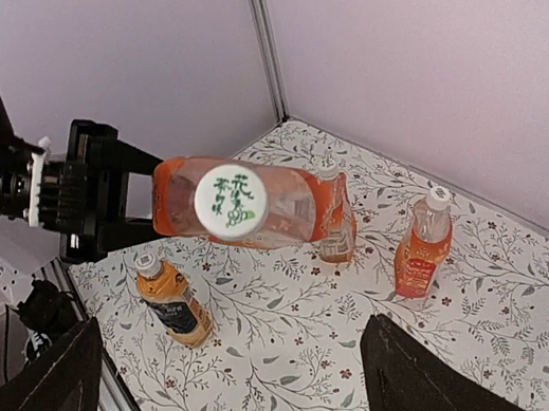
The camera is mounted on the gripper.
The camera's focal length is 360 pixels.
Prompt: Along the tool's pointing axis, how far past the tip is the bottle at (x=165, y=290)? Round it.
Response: Roughly 26 cm

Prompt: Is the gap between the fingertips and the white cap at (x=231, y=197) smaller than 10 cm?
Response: Yes

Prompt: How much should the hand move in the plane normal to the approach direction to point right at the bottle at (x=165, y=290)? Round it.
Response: Left by 8 cm; down by 25 cm

